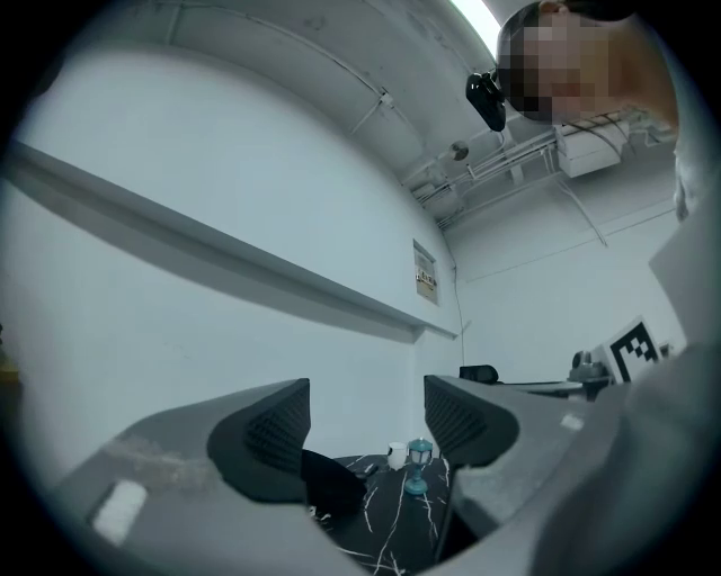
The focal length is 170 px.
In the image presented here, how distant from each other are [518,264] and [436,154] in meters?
1.427

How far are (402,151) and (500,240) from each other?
4.831 feet

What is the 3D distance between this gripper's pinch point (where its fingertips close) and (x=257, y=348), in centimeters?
66.4

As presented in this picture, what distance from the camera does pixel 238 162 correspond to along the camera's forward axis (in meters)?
0.533

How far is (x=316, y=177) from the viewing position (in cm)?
83.0

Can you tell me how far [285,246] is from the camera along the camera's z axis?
62.0cm

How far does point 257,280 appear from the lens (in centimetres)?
65.2

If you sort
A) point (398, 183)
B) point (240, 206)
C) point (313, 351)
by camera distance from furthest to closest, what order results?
1. point (398, 183)
2. point (313, 351)
3. point (240, 206)

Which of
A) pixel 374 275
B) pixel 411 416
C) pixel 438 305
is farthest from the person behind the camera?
pixel 438 305

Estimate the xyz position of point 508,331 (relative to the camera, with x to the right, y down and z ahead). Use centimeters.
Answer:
(140.9, 39.1, 134.6)

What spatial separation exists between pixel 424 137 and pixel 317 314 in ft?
6.600

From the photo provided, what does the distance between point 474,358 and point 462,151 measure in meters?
1.978

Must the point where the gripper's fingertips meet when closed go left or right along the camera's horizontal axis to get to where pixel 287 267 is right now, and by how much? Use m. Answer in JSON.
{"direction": "left", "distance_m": 0.318}

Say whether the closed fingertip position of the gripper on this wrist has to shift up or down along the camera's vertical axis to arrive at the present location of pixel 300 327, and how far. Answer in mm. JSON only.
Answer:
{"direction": "down", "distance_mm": 114}

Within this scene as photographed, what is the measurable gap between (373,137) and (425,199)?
0.917 meters

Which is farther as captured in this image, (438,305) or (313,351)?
(438,305)

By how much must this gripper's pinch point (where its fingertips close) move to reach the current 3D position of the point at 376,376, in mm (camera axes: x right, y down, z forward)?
(69, 466, 861)

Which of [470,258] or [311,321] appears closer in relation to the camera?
[311,321]

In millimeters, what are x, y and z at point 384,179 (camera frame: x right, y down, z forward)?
(193, -1060, 1430)

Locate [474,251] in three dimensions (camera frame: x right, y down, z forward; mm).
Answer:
(1339, -486, 1823)

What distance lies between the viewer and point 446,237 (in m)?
2.152

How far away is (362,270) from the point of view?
2.909ft

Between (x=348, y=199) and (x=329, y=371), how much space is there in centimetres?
98.2

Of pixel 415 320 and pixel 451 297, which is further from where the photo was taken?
pixel 451 297

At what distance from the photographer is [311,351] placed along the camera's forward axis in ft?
2.439

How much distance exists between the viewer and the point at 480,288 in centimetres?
167.2

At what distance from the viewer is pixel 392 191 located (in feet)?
4.797
